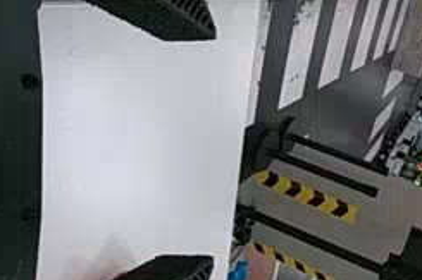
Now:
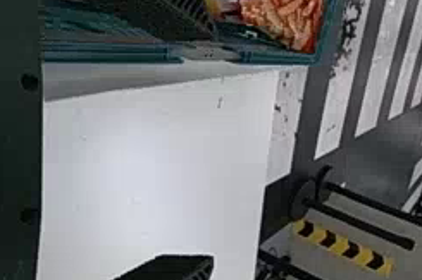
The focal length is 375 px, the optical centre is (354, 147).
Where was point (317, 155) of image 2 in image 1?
[281, 105]
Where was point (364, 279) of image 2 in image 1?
[329, 224]
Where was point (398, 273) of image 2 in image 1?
[363, 219]
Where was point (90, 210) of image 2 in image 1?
[81, 133]
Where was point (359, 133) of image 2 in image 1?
[321, 84]
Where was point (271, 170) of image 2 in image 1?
[235, 120]
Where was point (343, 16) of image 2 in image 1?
out of view
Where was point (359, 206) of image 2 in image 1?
[322, 157]
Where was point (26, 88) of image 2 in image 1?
on the gripper
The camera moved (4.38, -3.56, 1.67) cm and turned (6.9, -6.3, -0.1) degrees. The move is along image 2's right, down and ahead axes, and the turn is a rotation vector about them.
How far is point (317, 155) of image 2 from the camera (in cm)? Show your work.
In image 1: (281, 105)
Lens distortion: small
Without the rotation = (281, 105) rotated by (-6.9, 6.3, 0.1) degrees = (323, 151)
Shift in x = 323 - 317 = 6 px, too small to triangulate
Depth ~ 281.1 cm
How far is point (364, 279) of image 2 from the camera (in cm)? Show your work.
In image 1: (329, 224)
Lens distortion: small
Without the rotation = (329, 224) rotated by (-6.9, 6.3, 0.1) degrees = (370, 272)
Shift in y = 272 - 279 = -7 px, too small to triangulate
Depth ~ 270.1 cm
